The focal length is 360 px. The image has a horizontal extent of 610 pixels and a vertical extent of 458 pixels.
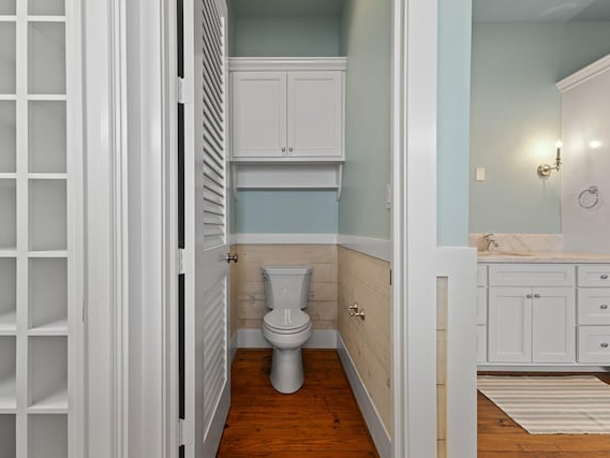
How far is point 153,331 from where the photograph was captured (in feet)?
3.52

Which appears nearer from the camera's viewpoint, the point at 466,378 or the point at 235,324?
the point at 466,378

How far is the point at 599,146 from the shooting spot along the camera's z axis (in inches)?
114

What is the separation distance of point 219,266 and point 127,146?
2.62 ft

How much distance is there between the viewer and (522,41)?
3.20 m

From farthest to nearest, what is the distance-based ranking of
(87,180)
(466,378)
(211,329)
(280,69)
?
1. (280,69)
2. (211,329)
3. (466,378)
4. (87,180)

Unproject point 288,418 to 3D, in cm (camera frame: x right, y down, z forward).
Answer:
(-9, 101, 192)

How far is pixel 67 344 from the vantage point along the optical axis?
1.01 metres

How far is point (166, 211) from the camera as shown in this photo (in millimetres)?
1105

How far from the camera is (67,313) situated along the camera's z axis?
102 cm

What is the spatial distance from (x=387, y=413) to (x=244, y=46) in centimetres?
299

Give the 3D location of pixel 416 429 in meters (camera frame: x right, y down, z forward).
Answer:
(0.36, 0.65, 1.18)

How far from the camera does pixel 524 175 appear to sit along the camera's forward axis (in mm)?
3219

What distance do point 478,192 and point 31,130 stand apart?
3191 mm

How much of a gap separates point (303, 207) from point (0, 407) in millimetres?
2450

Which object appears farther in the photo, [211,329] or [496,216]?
[496,216]

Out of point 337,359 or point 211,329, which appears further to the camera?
point 337,359

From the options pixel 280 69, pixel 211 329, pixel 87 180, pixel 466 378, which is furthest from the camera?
pixel 280 69

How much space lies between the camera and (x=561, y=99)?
3.20m

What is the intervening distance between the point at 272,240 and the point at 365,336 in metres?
1.37

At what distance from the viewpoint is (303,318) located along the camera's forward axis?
7.64 ft

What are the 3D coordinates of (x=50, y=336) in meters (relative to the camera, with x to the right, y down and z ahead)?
(-0.73, 0.31, 1.00)

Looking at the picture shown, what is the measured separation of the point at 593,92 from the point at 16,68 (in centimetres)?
367
